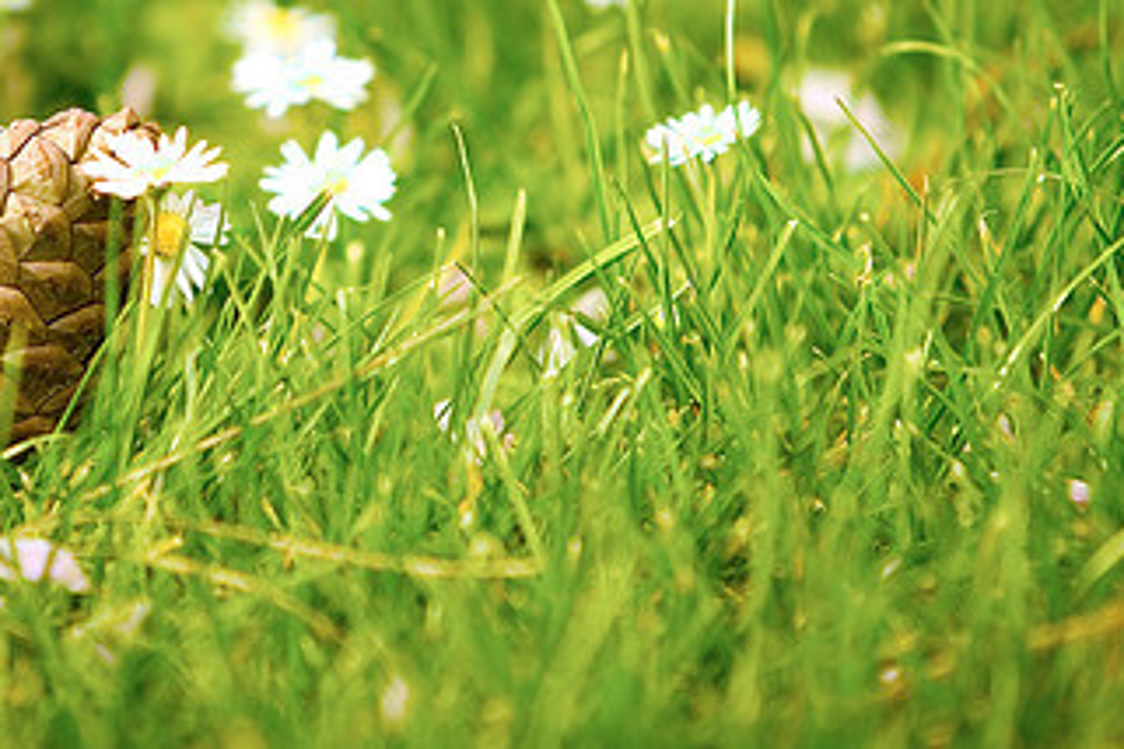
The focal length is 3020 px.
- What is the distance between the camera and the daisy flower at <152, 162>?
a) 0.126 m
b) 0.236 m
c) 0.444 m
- c
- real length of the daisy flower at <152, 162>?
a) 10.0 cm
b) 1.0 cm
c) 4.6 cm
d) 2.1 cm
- d
